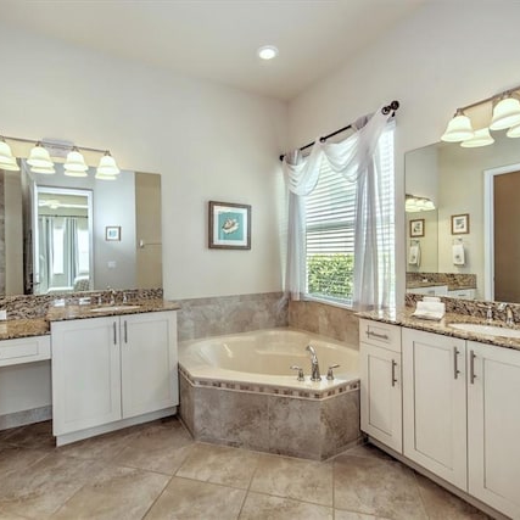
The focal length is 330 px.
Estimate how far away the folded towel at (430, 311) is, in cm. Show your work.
Edge pixels: (415, 309), (445, 311)
Actual span ≈ 18.7 cm
Apparent span = √((445 − 415)² + (311 − 309)²) = 30 px
Depth = focal length × actual span / apparent span = 330 × 18.7 / 30 = 205.7 cm
